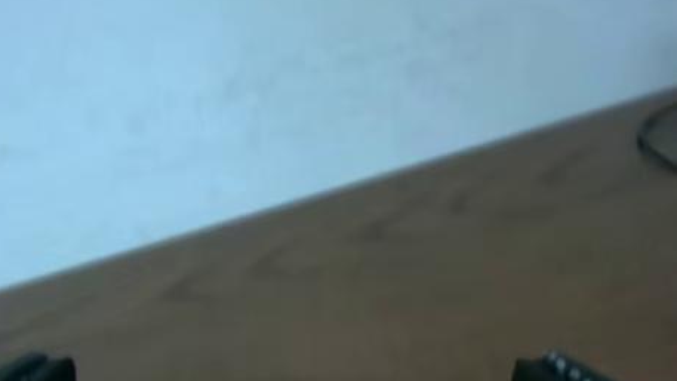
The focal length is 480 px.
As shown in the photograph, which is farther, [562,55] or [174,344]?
[562,55]

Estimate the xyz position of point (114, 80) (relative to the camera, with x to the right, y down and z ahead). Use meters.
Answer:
(-0.212, -0.104, 0.442)

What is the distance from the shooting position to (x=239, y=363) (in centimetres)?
36.4

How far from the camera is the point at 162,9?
43.0cm

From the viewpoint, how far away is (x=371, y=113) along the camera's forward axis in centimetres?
53.6

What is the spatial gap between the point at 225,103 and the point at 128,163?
118 mm

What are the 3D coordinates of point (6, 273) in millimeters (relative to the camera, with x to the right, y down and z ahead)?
(-360, 90, 486)

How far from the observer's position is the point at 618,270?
398 mm

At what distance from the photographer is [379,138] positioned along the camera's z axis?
55.3cm

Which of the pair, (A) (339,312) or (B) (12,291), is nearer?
(A) (339,312)

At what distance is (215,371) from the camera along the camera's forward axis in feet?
1.180

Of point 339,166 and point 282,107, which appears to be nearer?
point 282,107

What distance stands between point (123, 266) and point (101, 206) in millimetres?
69

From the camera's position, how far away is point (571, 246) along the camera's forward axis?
431 millimetres

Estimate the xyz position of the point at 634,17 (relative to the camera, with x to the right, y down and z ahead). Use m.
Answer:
(0.340, -0.199, 0.589)

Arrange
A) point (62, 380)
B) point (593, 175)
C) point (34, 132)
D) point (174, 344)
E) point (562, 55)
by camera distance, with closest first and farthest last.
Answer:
point (62, 380) → point (174, 344) → point (34, 132) → point (593, 175) → point (562, 55)

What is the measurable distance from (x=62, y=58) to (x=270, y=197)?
248mm

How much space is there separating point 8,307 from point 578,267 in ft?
1.793

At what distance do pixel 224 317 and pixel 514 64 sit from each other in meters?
0.420

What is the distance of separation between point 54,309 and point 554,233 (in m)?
0.486

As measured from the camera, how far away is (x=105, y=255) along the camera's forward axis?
0.512 metres

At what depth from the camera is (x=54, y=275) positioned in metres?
0.505

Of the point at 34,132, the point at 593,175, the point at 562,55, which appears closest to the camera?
the point at 34,132
